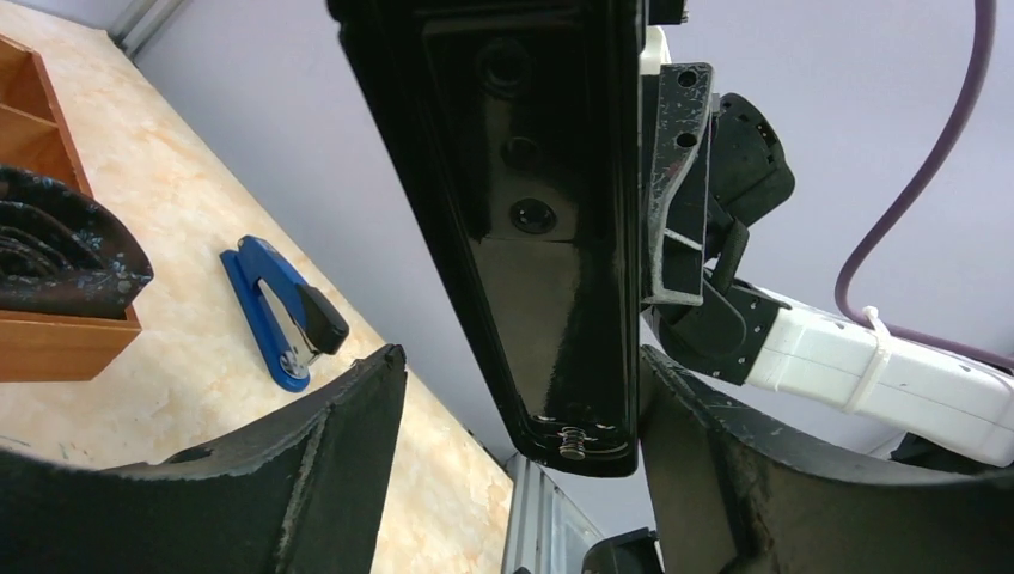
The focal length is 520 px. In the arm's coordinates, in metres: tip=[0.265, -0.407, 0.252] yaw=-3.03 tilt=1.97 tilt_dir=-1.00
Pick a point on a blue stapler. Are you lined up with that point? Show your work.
Blue stapler: pixel (297, 323)
Where the gripper would land if it went straight down: below the image
Gap right in the image ≈ -0.062 m
Gap up in the image ≈ 0.269 m
Image right, in the arm's axes = (cos(yaw), sin(yaw)) = (cos(-3.03), sin(-3.03)) = (-0.994, -0.111)
Image up, in the arm's axes = (-sin(yaw), cos(yaw)) = (0.111, -0.994)
Move = gap right × image right + gap up × image up = -0.062 × (-0.994, -0.111) + 0.269 × (0.111, -0.994) = (0.091, -0.261) m
New position = tip + move = (0.265, -0.407) + (0.091, -0.261) = (0.356, -0.668) m
Length of the move = √(0.091² + (-0.261)²) = 0.276 m
Lined up (within 0.02 m)? 0.276 ≥ 0.02, so no
